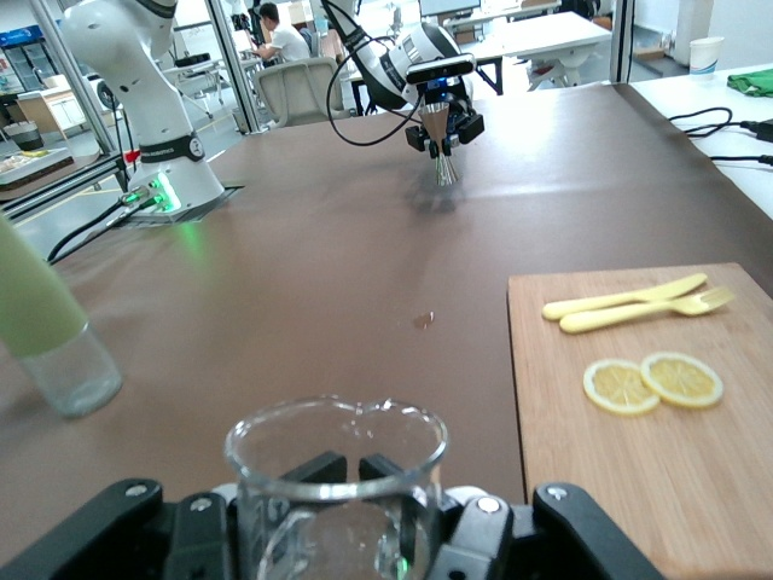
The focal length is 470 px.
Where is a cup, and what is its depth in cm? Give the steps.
Pixel: (339, 492)
Opposite edges: (238, 488), (440, 488)
Size in the image = 440 - 238 = 202 px
Actual size ≈ 4.7 cm
Distance from the camera = focal length · actual size / size in the image = 470 · 4.7 / 202 = 10.9 cm
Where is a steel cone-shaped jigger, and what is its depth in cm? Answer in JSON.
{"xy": [433, 114], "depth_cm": 75.1}
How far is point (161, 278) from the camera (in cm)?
74.4
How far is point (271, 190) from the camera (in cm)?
102.7
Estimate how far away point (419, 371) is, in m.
0.461
